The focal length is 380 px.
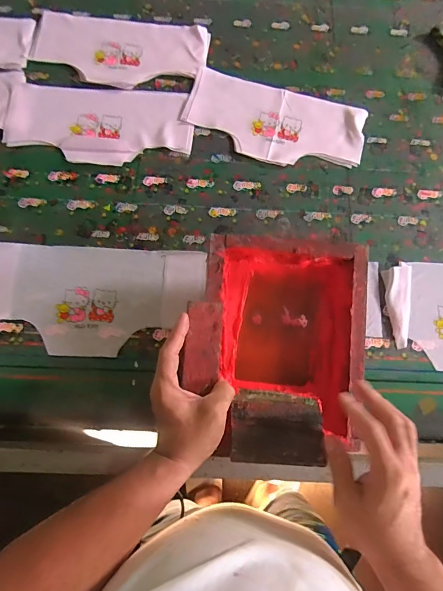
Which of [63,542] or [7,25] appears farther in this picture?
[7,25]

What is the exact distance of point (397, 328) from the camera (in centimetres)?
55.3

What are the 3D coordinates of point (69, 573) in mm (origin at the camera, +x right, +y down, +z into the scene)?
(-139, 254, 343)

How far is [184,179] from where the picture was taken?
0.623 meters

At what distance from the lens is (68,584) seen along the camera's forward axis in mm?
338

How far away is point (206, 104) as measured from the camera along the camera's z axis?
66.4 centimetres

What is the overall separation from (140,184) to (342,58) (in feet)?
1.503

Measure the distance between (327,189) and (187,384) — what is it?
1.312 feet

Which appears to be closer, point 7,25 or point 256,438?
point 256,438

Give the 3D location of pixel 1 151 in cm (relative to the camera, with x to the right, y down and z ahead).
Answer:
(-36.6, -24.0, 62.5)

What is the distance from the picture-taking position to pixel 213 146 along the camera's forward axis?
0.646 m

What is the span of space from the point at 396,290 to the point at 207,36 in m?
0.586

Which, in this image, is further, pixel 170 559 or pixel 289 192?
pixel 289 192

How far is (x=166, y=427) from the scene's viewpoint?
41.0 cm

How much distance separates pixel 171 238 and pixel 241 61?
0.385 meters

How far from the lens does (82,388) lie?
0.543m

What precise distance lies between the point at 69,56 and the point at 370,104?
0.560 meters

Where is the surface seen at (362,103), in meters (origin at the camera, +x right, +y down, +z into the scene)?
(0.256, -0.349, 0.682)

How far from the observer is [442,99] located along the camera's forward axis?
2.263 feet

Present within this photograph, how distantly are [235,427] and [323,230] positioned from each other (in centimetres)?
33.8

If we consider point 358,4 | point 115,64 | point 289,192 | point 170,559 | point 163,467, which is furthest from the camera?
point 358,4

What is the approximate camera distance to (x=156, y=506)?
39.7cm

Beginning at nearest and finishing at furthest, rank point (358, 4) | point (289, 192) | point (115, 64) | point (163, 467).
point (163, 467)
point (289, 192)
point (115, 64)
point (358, 4)
